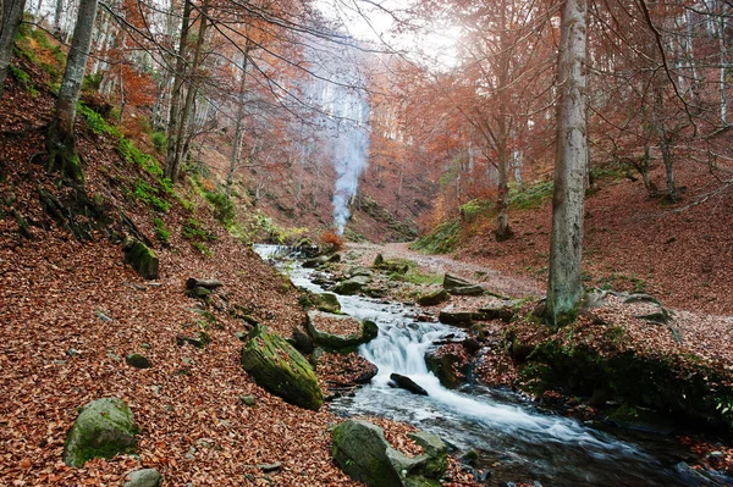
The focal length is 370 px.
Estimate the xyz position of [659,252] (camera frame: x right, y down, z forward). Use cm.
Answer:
(1021, 30, 1303)

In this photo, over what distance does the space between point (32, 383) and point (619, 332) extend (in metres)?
8.19

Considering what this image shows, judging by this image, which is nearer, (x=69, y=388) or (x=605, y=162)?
(x=69, y=388)

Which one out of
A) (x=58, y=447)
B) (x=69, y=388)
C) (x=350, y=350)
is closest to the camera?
(x=58, y=447)

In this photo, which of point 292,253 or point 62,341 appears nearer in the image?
point 62,341

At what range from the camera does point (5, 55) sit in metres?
5.74

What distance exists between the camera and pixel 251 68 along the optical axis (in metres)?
16.6

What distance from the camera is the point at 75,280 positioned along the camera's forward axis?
18.6 feet

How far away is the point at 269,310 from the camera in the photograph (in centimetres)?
877

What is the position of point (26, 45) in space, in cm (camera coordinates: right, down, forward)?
(-930, -541, 1021)

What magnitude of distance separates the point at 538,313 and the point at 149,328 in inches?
290

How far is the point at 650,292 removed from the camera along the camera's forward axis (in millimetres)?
10852

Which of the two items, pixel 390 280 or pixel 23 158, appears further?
pixel 390 280

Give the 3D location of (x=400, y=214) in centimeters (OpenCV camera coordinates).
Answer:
(441, -385, 4903)

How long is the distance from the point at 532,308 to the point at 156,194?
32.6 ft

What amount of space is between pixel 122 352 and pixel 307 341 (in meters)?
3.94

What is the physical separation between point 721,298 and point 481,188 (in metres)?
14.0

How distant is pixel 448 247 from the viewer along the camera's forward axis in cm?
2384

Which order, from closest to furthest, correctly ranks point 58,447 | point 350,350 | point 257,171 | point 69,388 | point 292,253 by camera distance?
point 58,447
point 69,388
point 350,350
point 292,253
point 257,171

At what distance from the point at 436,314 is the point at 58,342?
9.11m

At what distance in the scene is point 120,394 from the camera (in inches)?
154

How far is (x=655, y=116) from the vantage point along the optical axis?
23.9ft

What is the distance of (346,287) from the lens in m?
14.5
